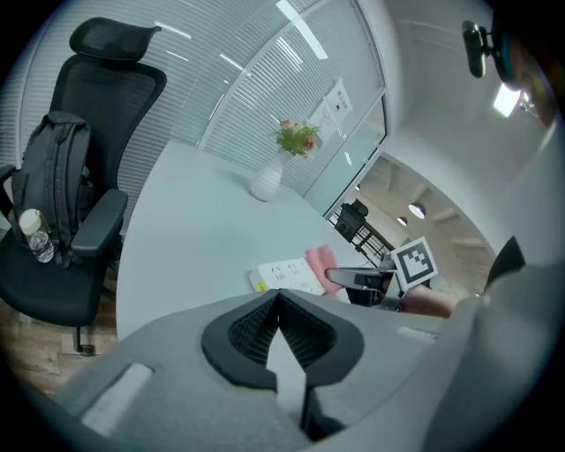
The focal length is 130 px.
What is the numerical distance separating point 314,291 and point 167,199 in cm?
32.2

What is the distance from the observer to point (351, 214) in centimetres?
190.7

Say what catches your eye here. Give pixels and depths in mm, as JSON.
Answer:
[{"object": "power strip", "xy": [281, 276], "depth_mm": 197}]

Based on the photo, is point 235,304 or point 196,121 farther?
point 196,121

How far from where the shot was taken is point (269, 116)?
687mm

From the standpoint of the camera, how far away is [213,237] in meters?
0.214

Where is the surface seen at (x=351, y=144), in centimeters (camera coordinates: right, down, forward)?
(87.1, -98.5, 139.1)

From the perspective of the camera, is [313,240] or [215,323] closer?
[215,323]

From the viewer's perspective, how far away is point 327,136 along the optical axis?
3.370 ft

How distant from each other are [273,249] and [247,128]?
2.439 feet

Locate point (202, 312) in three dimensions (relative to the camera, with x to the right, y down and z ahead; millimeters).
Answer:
(-46, 51, 63)

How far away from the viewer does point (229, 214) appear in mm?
299

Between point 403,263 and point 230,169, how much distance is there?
2.319 ft

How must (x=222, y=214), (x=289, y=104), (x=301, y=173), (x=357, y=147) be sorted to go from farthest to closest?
(x=357, y=147) > (x=301, y=173) > (x=289, y=104) > (x=222, y=214)

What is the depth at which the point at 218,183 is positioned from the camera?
401mm

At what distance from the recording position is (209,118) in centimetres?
52.9

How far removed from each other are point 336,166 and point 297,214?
118.3 centimetres

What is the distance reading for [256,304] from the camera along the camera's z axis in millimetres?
79
